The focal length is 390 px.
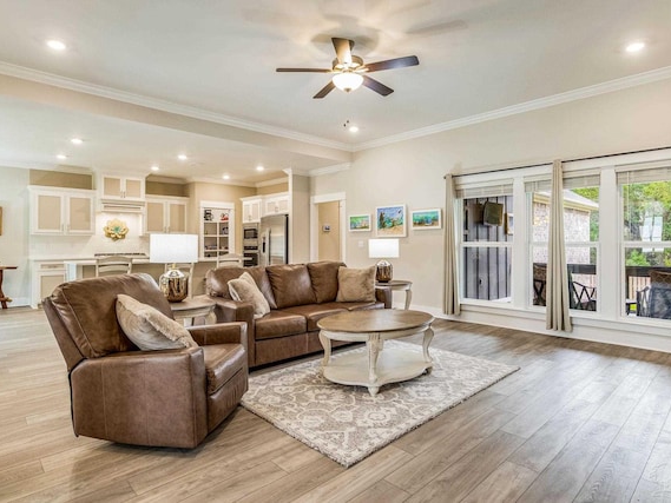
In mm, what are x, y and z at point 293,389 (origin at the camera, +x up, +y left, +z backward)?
(-1098, 338, -3091)

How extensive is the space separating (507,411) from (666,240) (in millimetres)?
3080

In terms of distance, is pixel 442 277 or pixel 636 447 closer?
pixel 636 447

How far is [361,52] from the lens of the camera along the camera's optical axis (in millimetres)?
3761

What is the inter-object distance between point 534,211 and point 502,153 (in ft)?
2.92

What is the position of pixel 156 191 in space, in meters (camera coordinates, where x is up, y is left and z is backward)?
(1.36, 4.07, -8.84)

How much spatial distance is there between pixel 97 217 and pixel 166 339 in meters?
7.03

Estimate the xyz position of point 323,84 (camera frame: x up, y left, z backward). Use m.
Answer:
(1.91, 0.13, -4.42)

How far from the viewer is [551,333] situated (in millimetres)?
4886

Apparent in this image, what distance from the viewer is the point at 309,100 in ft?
16.0

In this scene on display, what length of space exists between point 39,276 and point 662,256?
31.3ft

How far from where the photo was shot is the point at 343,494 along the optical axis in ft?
6.02

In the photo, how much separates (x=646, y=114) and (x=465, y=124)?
2119mm

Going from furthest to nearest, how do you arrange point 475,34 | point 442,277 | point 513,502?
point 442,277 > point 475,34 > point 513,502

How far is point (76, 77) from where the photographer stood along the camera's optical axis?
416 centimetres

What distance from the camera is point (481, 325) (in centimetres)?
547

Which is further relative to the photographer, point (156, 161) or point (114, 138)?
point (156, 161)

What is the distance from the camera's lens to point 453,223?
5734mm

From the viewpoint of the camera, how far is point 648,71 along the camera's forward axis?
404 centimetres

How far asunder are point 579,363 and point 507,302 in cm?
175

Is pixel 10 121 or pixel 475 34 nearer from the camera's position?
pixel 475 34

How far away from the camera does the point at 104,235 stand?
8100mm

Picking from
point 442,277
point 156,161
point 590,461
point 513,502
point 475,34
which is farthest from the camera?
point 156,161
